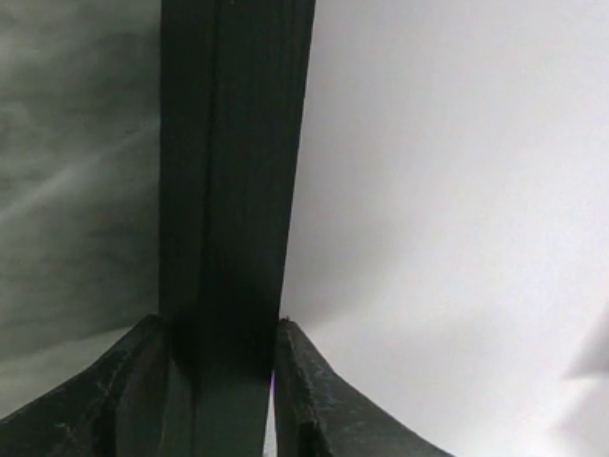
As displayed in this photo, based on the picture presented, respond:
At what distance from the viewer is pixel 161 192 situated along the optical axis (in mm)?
135

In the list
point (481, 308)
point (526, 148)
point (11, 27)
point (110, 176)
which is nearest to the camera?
point (11, 27)

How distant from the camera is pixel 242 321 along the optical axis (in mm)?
139

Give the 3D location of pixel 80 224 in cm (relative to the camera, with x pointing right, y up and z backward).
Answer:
(-4.6, 0.1, -13.4)

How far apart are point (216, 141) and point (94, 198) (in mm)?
32

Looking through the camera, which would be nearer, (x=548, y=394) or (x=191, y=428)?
(x=191, y=428)

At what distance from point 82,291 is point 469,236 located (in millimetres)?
107

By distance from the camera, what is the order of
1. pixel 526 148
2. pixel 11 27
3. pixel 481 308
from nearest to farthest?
pixel 11 27 → pixel 526 148 → pixel 481 308

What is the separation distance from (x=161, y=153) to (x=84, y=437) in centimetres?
7.0

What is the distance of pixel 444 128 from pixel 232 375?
8.0cm

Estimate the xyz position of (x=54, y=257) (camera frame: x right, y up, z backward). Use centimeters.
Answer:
(-5.2, -0.6, -13.5)

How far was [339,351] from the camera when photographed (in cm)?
18.9

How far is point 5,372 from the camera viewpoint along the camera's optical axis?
141 mm

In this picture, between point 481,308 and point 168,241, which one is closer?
point 168,241

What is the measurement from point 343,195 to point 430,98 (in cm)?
3.1

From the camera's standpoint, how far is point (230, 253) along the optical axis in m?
0.130

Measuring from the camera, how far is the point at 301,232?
16.3 centimetres

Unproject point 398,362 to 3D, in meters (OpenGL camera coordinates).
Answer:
(0.028, -0.040, -0.202)

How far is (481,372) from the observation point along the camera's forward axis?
0.224 metres

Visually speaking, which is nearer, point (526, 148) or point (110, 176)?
point (110, 176)

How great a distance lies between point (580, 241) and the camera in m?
0.214

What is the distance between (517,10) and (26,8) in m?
0.111

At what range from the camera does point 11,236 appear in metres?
0.128
